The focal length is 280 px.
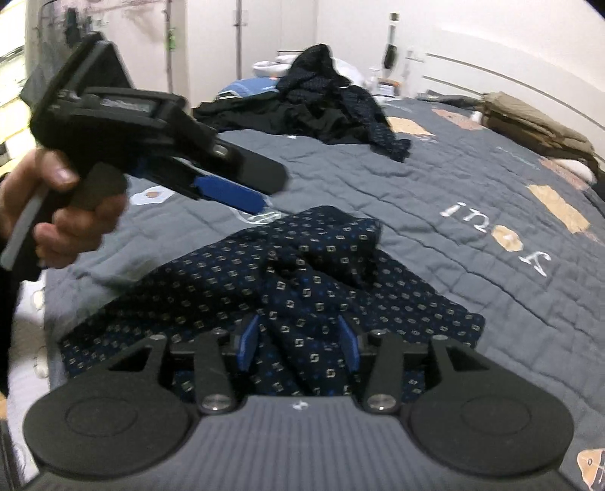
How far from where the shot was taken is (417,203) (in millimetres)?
406

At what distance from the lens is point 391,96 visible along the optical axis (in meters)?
1.371

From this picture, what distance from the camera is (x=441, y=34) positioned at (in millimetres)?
1180

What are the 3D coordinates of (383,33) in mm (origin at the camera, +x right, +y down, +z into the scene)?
(614, -1606, 1517)

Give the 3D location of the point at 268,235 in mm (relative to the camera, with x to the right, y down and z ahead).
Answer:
(-27, -15, 243)

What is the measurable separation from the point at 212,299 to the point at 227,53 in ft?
6.950

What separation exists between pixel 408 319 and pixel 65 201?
0.830ft

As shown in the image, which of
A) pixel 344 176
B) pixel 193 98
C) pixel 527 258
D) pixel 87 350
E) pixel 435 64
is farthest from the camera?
pixel 193 98

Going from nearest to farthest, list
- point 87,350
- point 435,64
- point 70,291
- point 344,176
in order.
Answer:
point 87,350, point 70,291, point 344,176, point 435,64

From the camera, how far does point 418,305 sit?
0.658 ft

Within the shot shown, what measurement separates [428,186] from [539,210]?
302 millimetres

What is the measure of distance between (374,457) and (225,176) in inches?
5.22

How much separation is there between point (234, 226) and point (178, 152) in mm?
218

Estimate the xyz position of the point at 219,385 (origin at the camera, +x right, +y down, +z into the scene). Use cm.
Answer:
(-2.0, 3.3, 6.3)

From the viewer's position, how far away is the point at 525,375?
0.190 metres

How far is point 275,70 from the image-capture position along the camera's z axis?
100.6 cm

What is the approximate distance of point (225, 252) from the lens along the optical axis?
0.217 metres

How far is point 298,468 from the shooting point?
39 millimetres

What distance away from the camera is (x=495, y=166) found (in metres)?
0.614

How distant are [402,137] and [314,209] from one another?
541 millimetres

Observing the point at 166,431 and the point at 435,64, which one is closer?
the point at 166,431

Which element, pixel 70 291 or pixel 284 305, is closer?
pixel 284 305

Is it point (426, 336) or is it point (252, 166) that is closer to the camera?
point (252, 166)
